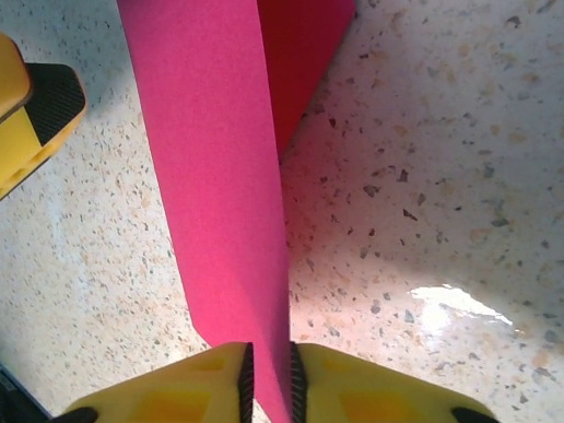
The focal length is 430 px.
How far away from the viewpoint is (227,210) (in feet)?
0.472

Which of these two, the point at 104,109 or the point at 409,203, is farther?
the point at 104,109

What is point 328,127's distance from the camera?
0.119 meters

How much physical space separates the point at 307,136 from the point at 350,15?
3.4cm

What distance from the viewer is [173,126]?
15.3cm

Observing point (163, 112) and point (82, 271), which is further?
point (82, 271)

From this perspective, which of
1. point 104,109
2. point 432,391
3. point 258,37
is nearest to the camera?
point 432,391

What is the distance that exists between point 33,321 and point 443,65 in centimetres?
33.0

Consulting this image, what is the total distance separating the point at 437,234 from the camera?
0.353 feet

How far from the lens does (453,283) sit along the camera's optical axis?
0.108 meters

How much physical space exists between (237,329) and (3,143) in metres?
0.103

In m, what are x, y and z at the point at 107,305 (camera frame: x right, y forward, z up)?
(-0.094, 0.228, -0.051)

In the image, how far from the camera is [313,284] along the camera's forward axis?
13.6 cm

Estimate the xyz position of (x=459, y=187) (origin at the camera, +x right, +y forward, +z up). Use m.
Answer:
(0.041, 0.101, 0.006)

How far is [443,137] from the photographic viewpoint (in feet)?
0.331

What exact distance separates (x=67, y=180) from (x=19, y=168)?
83 millimetres

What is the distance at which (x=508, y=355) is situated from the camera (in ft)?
0.342

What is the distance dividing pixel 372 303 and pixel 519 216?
0.153 ft

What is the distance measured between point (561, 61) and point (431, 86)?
0.083ft

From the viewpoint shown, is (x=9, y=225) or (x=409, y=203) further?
(x=9, y=225)

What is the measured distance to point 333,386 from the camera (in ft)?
0.229

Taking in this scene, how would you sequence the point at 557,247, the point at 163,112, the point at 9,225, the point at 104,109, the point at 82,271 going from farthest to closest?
1. the point at 9,225
2. the point at 82,271
3. the point at 104,109
4. the point at 163,112
5. the point at 557,247

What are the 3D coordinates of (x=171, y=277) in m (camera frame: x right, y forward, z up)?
(-0.048, 0.184, -0.028)
